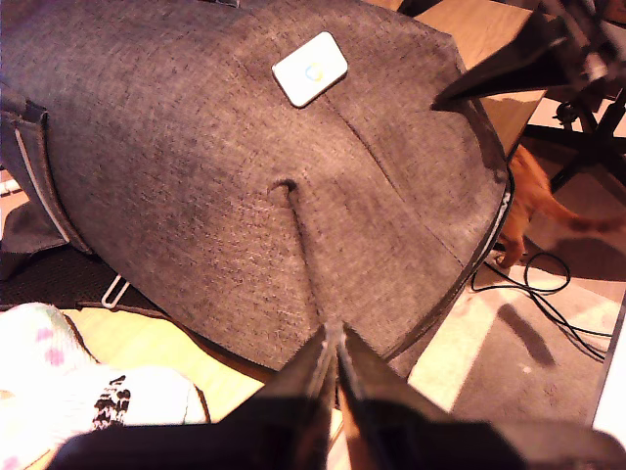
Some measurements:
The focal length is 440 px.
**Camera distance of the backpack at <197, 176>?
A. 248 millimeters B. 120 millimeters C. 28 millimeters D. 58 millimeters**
A. 248 millimeters

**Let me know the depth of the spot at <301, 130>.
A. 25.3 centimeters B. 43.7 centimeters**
A. 25.3 centimeters

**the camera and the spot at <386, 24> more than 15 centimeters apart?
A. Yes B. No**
A. Yes

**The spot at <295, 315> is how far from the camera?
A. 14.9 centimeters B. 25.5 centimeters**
B. 25.5 centimeters

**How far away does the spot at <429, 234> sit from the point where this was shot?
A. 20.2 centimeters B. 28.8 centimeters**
B. 28.8 centimeters

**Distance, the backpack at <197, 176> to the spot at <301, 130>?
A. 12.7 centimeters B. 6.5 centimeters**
B. 6.5 centimeters

